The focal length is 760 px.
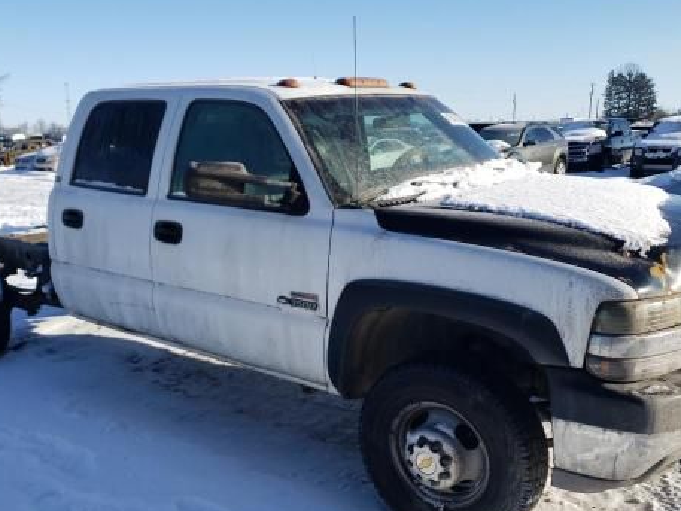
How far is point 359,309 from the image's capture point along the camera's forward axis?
3396 mm

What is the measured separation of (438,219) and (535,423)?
929 millimetres

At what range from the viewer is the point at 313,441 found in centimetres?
430

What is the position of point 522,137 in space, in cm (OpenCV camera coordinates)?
(468, -303, 1999)

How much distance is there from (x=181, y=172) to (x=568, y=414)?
2484mm

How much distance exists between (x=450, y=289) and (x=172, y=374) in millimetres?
2851

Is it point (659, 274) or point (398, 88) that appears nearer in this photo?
point (659, 274)

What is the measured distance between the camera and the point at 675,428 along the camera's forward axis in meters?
2.86

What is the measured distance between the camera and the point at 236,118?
409 cm

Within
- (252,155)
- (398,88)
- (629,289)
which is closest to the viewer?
(629,289)

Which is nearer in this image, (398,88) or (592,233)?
(592,233)

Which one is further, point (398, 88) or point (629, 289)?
point (398, 88)

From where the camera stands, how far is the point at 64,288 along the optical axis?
16.4 feet

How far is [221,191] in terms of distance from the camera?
12.8ft

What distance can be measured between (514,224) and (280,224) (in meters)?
1.15

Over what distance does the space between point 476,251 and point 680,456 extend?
1134mm

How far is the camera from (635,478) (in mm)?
2918

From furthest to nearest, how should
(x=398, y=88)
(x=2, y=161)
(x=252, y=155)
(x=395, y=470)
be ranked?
(x=2, y=161) → (x=398, y=88) → (x=252, y=155) → (x=395, y=470)

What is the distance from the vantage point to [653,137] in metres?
22.3

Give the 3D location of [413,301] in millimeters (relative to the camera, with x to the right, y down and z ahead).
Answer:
(309, 196, 3235)

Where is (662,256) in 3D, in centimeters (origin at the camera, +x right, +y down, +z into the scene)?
(124, 1, 298)

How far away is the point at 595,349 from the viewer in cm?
284

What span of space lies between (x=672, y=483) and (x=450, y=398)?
1516 millimetres
